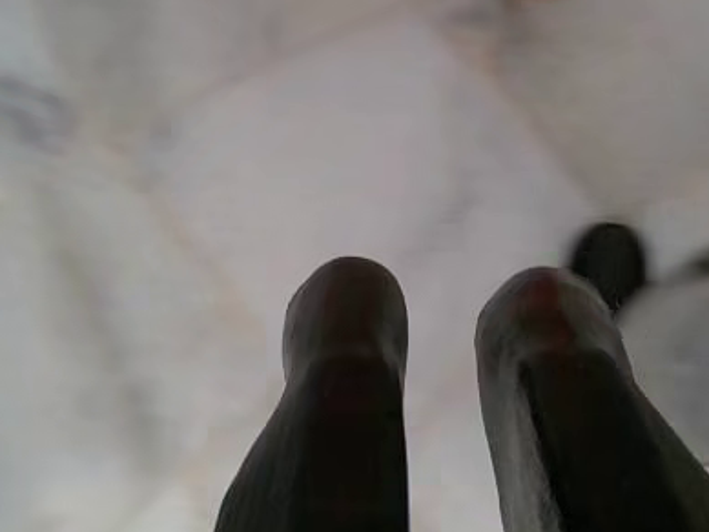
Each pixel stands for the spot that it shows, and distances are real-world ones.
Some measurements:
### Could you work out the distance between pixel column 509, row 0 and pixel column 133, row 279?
41.7cm.

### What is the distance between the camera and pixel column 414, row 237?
64.5cm.

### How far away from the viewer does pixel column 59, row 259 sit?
71.4cm.

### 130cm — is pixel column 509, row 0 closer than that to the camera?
Yes.

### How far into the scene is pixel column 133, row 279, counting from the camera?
69.0cm.

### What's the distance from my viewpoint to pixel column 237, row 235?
66.6cm.

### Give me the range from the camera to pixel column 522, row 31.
62.9cm.

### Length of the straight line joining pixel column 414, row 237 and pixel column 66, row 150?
33.8cm.

